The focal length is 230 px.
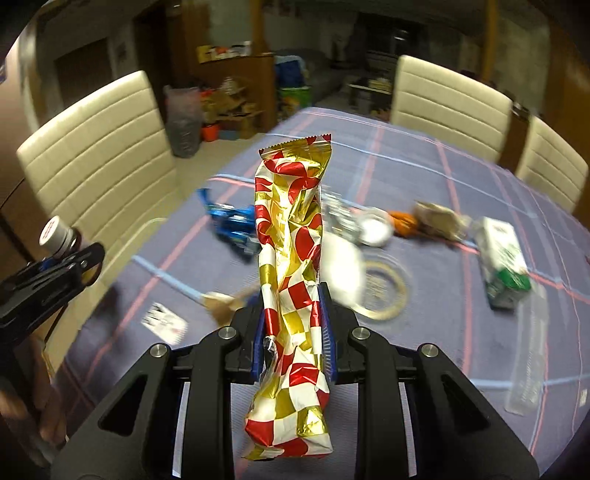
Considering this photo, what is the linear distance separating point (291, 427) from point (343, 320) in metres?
0.05

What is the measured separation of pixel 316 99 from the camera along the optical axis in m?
2.97

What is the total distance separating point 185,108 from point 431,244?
227.8 centimetres

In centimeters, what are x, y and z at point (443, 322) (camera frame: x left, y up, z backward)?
(-13.8, -7.9, -16.7)

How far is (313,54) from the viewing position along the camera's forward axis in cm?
380.7

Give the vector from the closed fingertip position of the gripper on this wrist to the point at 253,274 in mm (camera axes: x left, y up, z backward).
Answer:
(39, 1, -78)

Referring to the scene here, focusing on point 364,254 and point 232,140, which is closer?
point 364,254

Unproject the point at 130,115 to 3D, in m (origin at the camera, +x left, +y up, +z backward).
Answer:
(0.406, 0.302, -0.393)

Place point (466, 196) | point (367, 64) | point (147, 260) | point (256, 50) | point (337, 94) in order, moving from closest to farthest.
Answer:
1. point (147, 260)
2. point (466, 196)
3. point (256, 50)
4. point (337, 94)
5. point (367, 64)

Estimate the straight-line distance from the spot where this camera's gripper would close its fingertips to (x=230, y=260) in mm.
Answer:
111

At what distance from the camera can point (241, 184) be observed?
305 millimetres

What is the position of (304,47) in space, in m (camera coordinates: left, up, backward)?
(-0.220, 4.032, -3.615)

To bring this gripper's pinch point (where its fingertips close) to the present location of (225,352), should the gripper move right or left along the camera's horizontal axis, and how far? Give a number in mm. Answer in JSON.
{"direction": "left", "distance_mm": 25}

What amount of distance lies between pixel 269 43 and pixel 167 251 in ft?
13.04

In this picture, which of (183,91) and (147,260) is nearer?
(147,260)

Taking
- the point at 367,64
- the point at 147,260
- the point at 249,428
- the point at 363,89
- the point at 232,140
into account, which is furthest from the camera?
the point at 367,64

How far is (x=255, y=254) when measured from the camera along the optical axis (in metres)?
0.22

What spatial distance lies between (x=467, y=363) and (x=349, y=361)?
172 millimetres

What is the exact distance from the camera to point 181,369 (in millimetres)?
61

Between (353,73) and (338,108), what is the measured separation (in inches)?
81.13

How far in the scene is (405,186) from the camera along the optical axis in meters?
0.30

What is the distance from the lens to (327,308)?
9.3cm

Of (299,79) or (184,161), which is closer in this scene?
(184,161)

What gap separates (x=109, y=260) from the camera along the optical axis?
0.46 meters

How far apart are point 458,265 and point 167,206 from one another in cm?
71.5

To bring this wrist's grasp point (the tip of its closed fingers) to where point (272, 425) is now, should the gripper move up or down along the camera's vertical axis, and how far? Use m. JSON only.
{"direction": "down", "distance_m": 0.033}

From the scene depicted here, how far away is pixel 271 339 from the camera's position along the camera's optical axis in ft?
0.28
